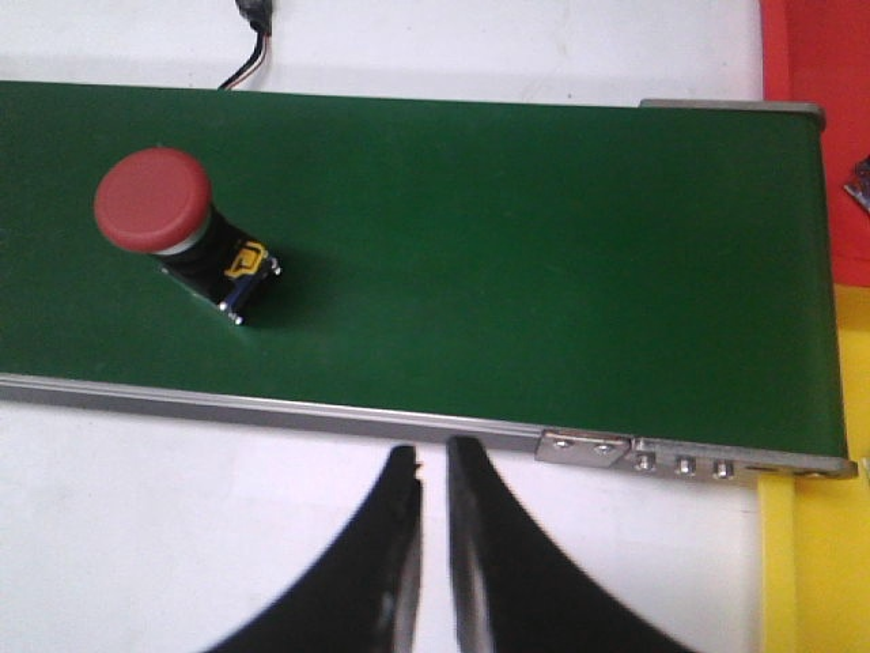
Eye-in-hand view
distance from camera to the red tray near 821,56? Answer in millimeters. 381
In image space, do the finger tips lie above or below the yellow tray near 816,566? above
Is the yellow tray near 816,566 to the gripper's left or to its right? right
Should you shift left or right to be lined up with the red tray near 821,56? right
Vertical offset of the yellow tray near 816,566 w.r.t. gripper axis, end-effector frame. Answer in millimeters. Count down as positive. +136
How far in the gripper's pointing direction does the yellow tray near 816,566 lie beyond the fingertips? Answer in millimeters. 139
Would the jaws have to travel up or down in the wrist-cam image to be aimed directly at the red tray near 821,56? up
